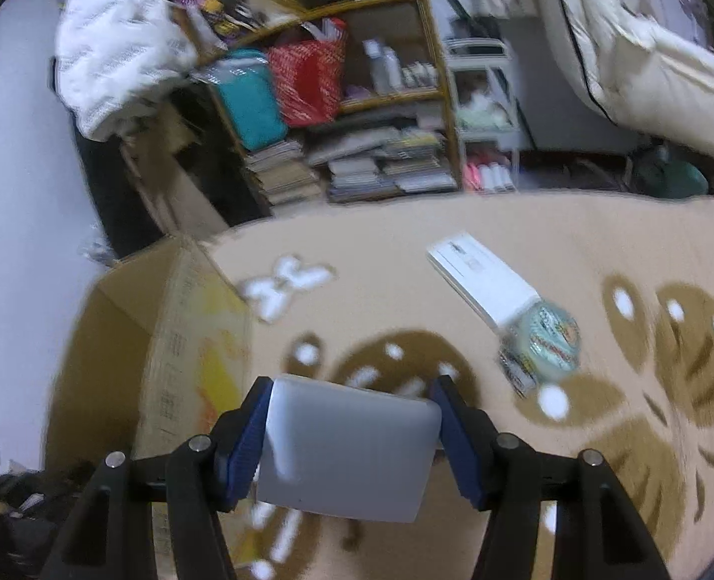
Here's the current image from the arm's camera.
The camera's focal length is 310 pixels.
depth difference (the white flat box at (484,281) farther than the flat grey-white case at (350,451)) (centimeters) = 16.0
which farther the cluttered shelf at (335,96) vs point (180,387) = cluttered shelf at (335,96)
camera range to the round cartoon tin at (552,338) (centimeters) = 18.2
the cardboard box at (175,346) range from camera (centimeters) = 16.6
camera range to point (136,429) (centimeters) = 23.4
